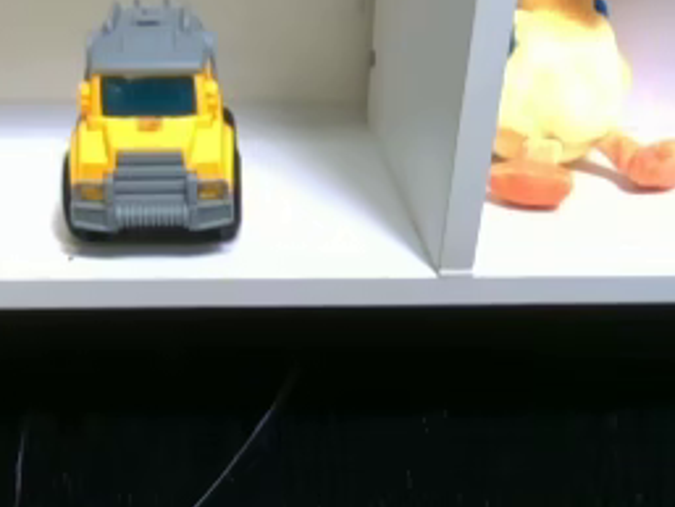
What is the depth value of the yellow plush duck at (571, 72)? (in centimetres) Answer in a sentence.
The yellow plush duck at (571, 72) sits 33.6cm from the camera.
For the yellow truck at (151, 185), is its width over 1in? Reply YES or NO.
YES
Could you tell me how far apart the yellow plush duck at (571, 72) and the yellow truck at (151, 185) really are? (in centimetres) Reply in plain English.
Straight-line distance, the yellow plush duck at (571, 72) to the yellow truck at (151, 185): 17.8cm.
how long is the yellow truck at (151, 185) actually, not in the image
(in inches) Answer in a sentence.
At full length, the yellow truck at (151, 185) measures close to 3.3in.
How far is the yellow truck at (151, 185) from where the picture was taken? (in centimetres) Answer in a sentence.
Measured from the camera, the yellow truck at (151, 185) is 28.2cm away.
